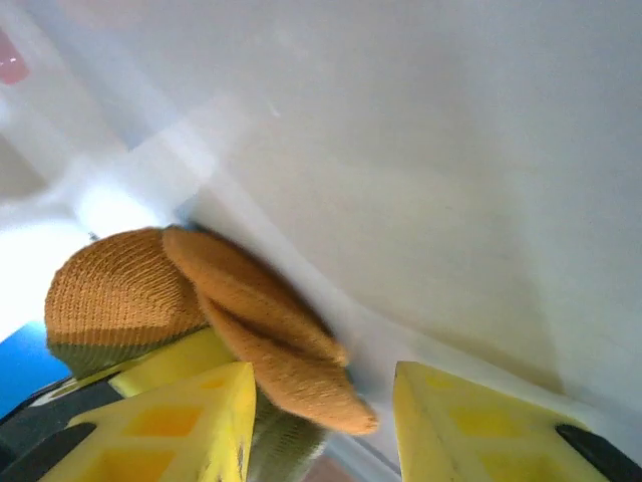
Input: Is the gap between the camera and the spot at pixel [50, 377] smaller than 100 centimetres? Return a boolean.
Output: true
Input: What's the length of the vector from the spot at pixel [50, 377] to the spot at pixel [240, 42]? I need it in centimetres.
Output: About 70.9 centimetres, straight-line.
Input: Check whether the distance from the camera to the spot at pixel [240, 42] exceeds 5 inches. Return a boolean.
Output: false
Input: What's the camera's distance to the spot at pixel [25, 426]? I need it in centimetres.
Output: Around 12.0 centimetres.
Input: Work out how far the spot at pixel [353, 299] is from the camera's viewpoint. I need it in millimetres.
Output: Roughly 98 millimetres.
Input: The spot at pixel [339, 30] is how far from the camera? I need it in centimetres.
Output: Roughly 4.6 centimetres.
